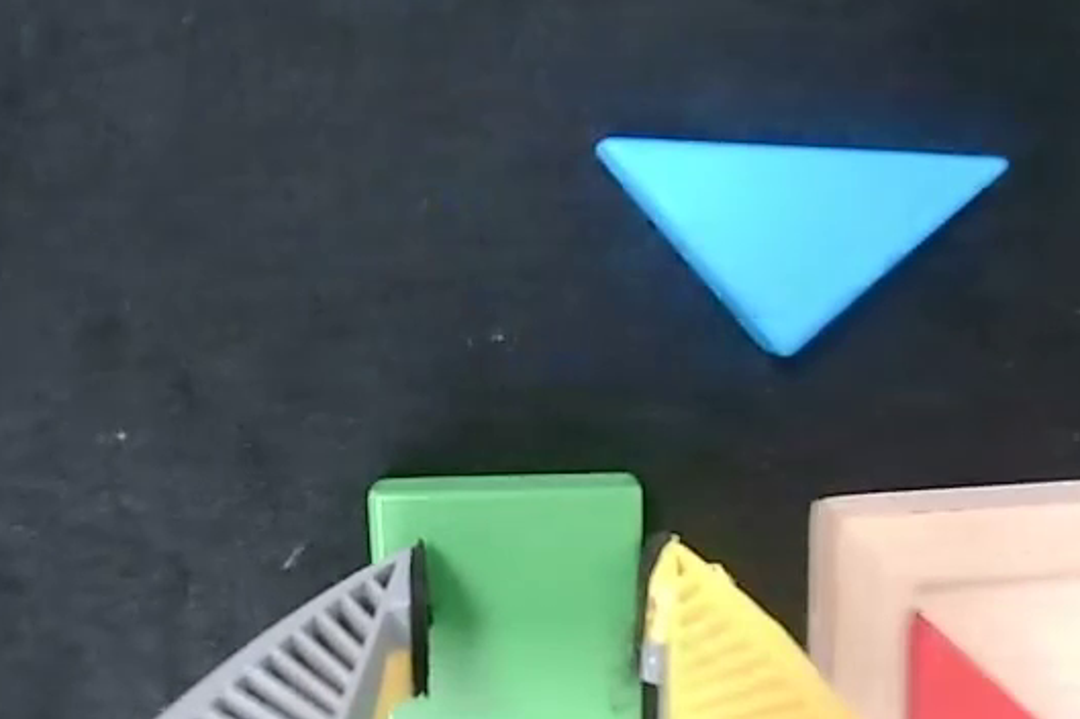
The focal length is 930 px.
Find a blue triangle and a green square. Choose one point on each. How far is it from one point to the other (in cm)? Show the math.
Blue triangle: at (799, 213), depth ~ 10.7 cm
Green square: at (523, 542), depth ~ 11.6 cm
Difference across the image ~ 5.0 cm
Depth difference = 11.6 - 10.7 = 0.9 cm
Distance = sqrt(difference across the image**2 + depth difference**2) = sqrt(5.0**2 + 0.9**2) = 5.1 cm
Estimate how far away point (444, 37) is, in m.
0.111
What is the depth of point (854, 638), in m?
0.119
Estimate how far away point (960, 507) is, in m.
0.117
